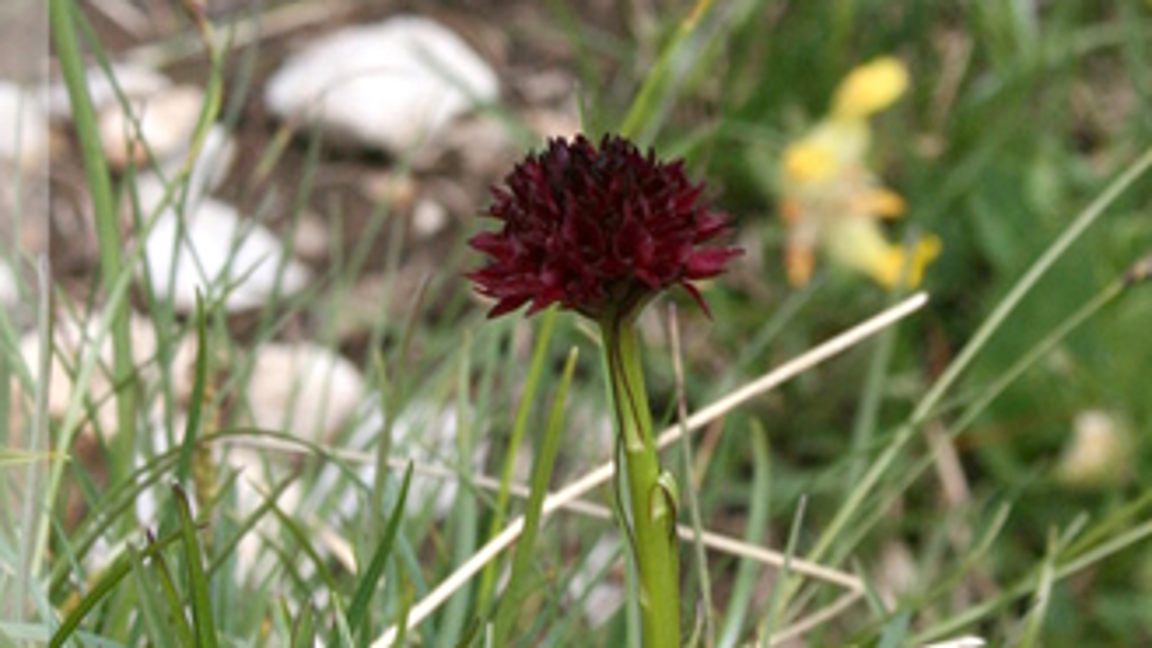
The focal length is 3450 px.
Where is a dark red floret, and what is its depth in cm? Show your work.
Location: (597, 232)
Edges: (474, 243), (730, 218)
Size in pixels = √((730 − 474)² + (243 − 218)²) = 257 px
True size ≈ 2.4 cm
Distance = focal length × true size / size in pixels = 3450 × 2.4 / 257 = 32.2 cm
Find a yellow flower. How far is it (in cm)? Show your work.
Location: (849, 187)
Edges: (849, 264), (852, 71)
Size in pixels = √((852 − 849)² + (264 − 71)²) = 193 px
True size ≈ 3.2 cm
Distance = focal length × true size / size in pixels = 3450 × 3.2 / 193 = 57.2 cm
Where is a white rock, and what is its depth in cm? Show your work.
Location: (383, 85)
Edges: (267, 92), (498, 82)
Size in pixels = √((498 − 267)² + (92 − 82)²) = 231 px
True size ≈ 4.0 cm
Distance = focal length × true size / size in pixels = 3450 × 4.0 / 231 = 59.7 cm
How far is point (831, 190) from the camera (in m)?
0.58
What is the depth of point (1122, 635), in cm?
58.5
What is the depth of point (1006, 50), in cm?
60.1
